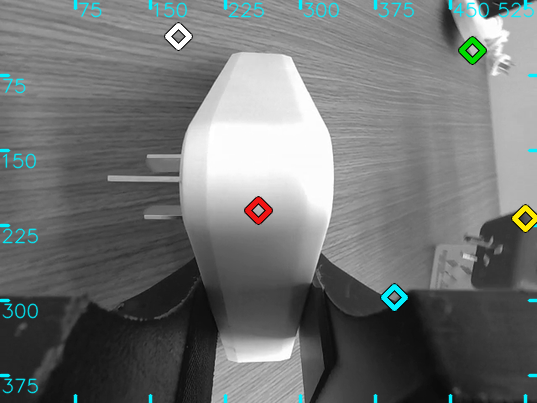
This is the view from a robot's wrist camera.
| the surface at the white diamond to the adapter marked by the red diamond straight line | 13.1 cm. |
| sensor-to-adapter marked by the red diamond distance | 7.0 cm. |
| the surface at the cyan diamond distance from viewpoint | 29.3 cm. |
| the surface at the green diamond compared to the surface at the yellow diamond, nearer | The surface at the yellow diamond. |
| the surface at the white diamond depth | 16.1 cm. |
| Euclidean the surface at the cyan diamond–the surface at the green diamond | 32.5 cm. |
